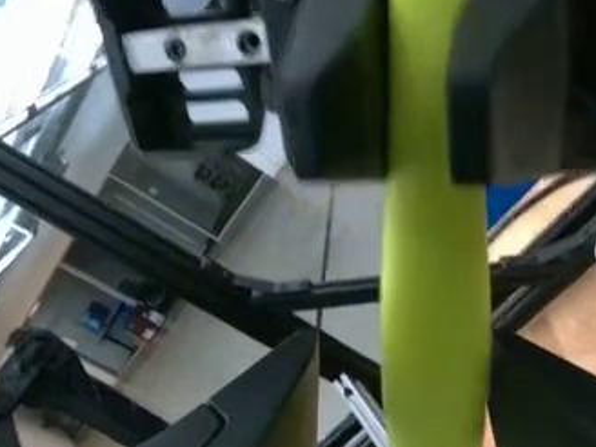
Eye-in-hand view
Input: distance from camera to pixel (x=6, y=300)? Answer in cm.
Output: 509.1 centimetres
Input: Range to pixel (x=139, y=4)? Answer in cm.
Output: 15.6 centimetres
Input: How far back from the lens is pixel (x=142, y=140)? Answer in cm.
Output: 16.5 centimetres
